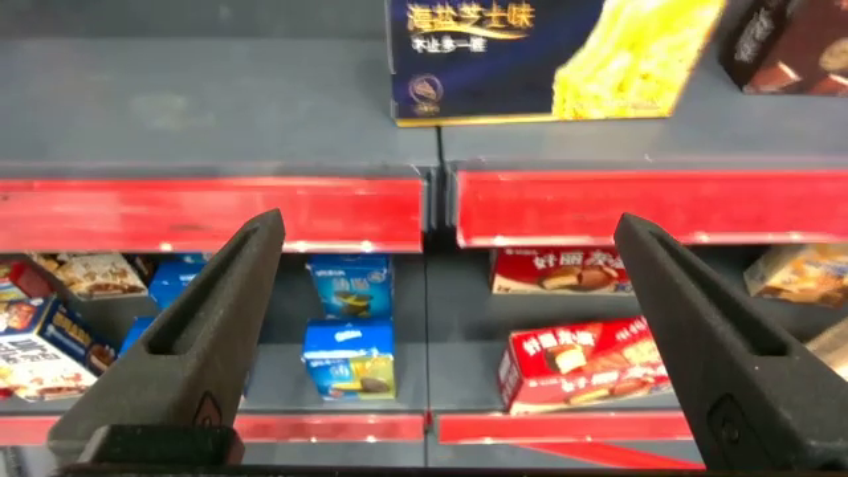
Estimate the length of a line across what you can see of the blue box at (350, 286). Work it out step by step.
True size ~ 9.8 cm
Opposite edges: (316, 286), (391, 286)
Size in the image = 391 - 316 = 75 px
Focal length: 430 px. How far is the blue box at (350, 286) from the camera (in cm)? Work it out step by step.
Depth = focal length * true size / size in the image = 430 * 9.8 / 75 = 56.2 cm
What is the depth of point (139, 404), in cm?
6.6
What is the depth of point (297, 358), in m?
0.587
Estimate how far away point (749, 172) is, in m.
0.221
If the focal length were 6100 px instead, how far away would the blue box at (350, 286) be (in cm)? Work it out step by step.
Depth = focal length * true size / size in the image = 6100 * 9.8 / 75 = 797.1 cm
